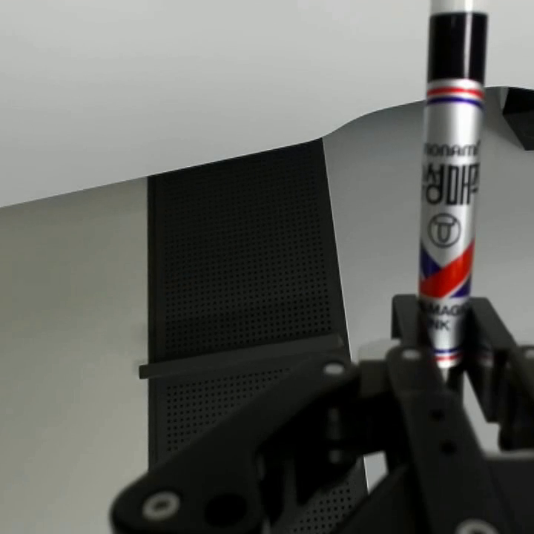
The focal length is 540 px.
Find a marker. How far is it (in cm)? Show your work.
Pixel: (448, 49)
Edge pixels: (422, 182), (478, 185)
Span in pixels = √((478 - 422)² + (185 - 182)²) = 56 px
True span ≈ 1.5 cm
Distance = focal length · true span / span in pixels = 540 · 1.5 / 56 = 14.5 cm
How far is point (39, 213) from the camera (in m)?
1.003
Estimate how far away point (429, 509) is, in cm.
7.4
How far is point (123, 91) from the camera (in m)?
0.502
